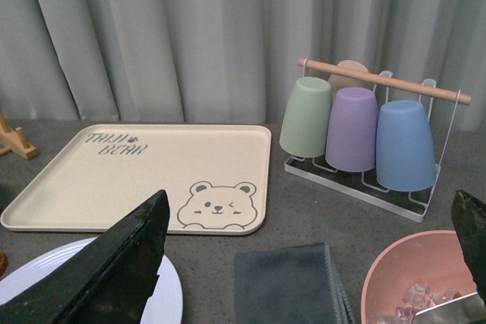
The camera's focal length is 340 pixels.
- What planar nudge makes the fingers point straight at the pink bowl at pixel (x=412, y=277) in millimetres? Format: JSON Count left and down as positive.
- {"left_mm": -131, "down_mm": 242}
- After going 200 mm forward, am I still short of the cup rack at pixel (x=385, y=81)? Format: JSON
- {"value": true}
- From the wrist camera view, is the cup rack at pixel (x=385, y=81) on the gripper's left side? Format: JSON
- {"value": false}
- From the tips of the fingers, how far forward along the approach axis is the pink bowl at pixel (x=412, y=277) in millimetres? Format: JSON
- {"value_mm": 146}
